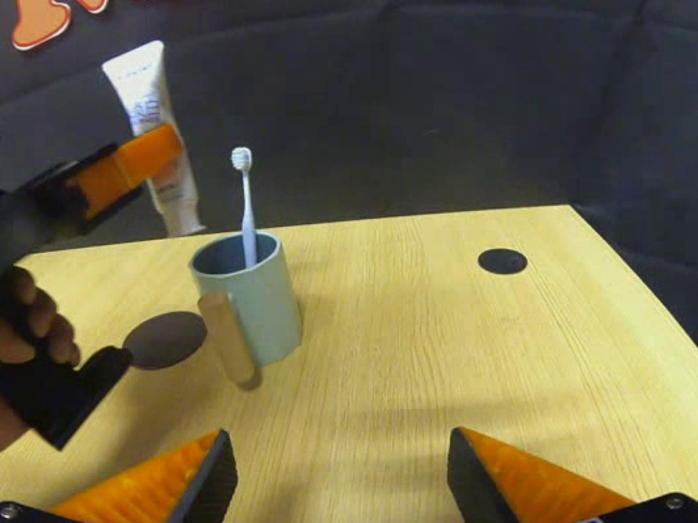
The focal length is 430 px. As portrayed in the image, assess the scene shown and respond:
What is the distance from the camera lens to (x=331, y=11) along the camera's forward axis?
1.295 ft

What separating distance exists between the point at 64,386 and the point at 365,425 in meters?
0.204

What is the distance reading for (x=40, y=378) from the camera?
0.546 ft

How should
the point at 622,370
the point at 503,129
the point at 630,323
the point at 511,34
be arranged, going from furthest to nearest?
the point at 503,129 → the point at 511,34 → the point at 630,323 → the point at 622,370

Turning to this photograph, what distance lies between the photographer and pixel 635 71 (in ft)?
1.277

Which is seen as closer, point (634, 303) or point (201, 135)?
point (634, 303)

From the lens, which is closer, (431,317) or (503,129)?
(431,317)

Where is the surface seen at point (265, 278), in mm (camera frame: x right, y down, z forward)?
(-65, 15, 323)

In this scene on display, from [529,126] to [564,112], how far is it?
54 millimetres

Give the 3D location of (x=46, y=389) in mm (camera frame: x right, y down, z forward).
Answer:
(-156, 76, 167)

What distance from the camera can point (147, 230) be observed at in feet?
2.021

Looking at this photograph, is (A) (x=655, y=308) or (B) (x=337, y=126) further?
(B) (x=337, y=126)

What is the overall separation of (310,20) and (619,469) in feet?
1.828

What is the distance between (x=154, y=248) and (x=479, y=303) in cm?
47.9

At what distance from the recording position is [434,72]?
1.434ft

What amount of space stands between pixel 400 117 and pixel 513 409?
38.4 centimetres

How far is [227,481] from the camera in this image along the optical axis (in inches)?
5.26

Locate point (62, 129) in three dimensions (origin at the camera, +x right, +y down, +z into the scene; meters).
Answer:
(-0.432, -0.230, 0.499)

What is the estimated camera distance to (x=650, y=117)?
1.385 ft

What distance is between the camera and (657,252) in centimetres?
50.7

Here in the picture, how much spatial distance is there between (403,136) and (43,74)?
0.537 metres

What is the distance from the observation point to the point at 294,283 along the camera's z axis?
0.467 meters

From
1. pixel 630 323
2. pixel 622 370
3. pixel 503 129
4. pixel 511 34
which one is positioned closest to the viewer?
pixel 622 370
